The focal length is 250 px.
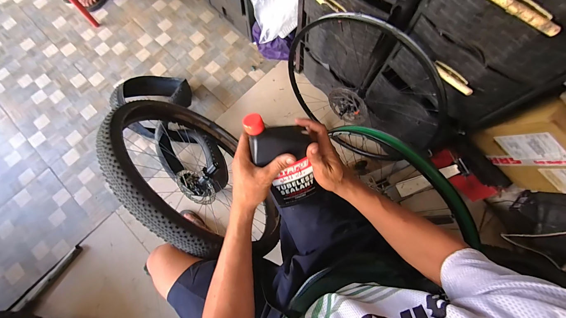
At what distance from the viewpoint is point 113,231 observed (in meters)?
1.090

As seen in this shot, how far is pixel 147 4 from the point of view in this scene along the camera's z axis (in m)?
1.399

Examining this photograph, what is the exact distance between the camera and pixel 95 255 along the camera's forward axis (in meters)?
1.074

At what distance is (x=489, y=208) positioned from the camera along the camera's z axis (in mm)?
1068

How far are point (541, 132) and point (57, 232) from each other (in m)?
1.761

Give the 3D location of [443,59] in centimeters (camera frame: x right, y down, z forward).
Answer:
(40.3, -24.9, 61.6)

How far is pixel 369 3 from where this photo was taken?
625 mm

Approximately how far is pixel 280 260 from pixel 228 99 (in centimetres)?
86.0

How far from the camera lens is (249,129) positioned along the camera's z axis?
1.209ft

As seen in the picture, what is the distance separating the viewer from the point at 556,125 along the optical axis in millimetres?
587

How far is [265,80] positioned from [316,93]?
27.1 cm

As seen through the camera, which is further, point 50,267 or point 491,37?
point 50,267

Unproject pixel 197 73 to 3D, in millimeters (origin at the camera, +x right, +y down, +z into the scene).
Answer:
(-447, -450, 1282)

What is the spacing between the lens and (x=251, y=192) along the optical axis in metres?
0.403

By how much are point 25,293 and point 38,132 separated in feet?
2.433

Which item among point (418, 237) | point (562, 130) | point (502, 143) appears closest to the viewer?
point (418, 237)

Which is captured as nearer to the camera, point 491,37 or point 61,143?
point 491,37

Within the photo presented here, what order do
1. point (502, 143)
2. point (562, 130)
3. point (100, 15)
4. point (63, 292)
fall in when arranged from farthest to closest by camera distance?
point (100, 15) → point (63, 292) → point (502, 143) → point (562, 130)

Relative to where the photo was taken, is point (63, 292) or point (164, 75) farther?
point (164, 75)

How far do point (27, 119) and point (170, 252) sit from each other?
128.6 cm

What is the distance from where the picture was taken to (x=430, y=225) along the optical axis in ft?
1.400

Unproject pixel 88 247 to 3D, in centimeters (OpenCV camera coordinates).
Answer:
(-85.6, 39.1, 107.8)

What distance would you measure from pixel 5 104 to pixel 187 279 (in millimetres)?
1505
